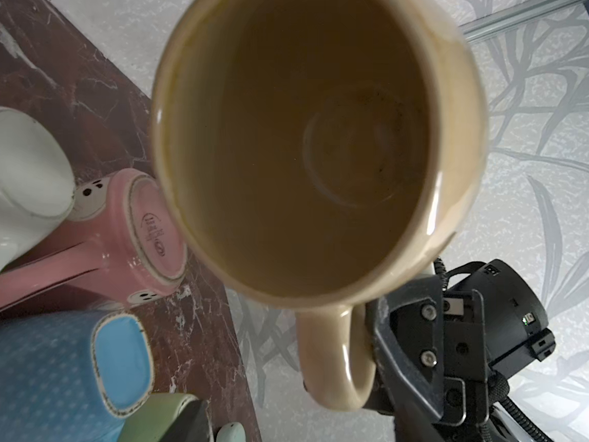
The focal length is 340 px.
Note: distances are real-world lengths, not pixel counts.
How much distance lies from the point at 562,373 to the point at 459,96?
812 mm

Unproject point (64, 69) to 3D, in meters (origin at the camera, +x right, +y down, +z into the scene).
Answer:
(-0.263, -0.162, 0.406)

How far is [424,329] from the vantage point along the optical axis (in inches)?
6.82

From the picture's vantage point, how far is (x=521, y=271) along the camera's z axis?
0.697m

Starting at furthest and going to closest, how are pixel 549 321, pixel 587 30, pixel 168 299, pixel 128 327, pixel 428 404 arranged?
pixel 587 30, pixel 549 321, pixel 168 299, pixel 128 327, pixel 428 404

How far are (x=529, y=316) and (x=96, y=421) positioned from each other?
270mm

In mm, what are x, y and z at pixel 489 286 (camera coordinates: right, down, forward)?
(144, 45, 249)

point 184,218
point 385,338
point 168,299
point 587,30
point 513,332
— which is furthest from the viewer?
point 587,30

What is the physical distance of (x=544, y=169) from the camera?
28.38 inches

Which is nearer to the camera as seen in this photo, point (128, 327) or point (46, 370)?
point (46, 370)

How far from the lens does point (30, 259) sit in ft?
0.628

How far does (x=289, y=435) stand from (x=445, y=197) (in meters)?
0.751

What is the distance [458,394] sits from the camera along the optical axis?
17.2cm

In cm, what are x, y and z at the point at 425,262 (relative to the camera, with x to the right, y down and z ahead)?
(3.4, 1.0, 8.9)

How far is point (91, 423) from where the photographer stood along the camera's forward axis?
0.542ft

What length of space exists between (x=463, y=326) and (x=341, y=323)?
0.379 feet

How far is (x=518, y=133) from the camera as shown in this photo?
740 millimetres

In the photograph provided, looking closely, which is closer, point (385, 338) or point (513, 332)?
point (385, 338)

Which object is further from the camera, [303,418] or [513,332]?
[303,418]

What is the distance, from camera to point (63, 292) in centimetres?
20.5

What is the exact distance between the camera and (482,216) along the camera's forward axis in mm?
724

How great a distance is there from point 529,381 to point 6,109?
849 mm

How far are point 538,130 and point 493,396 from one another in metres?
0.696
